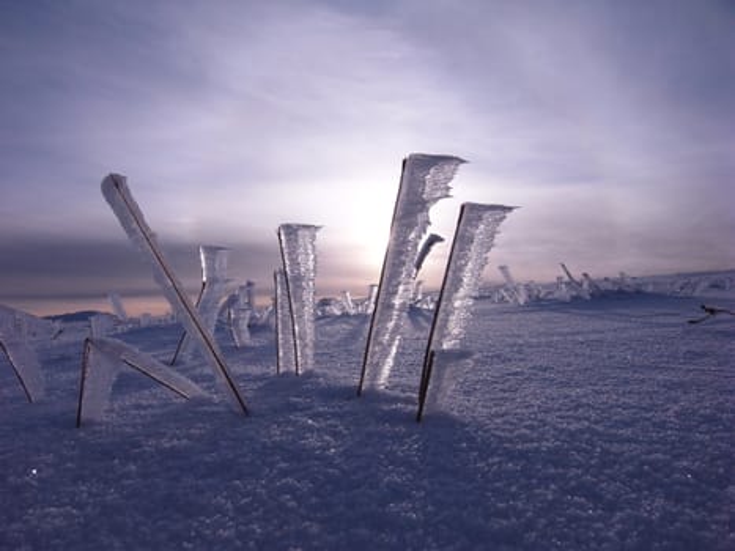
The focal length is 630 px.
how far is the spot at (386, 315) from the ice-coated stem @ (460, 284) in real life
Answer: Around 5.6 cm.
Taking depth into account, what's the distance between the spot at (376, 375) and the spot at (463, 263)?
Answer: Around 9.4 cm.
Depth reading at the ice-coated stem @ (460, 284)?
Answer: Around 39.7 cm.
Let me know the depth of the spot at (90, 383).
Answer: Around 38.8 cm.
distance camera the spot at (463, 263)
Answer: Around 38.9 cm.
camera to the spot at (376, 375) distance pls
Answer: Around 41.4 cm.
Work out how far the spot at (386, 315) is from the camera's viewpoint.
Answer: Around 42.1 cm.
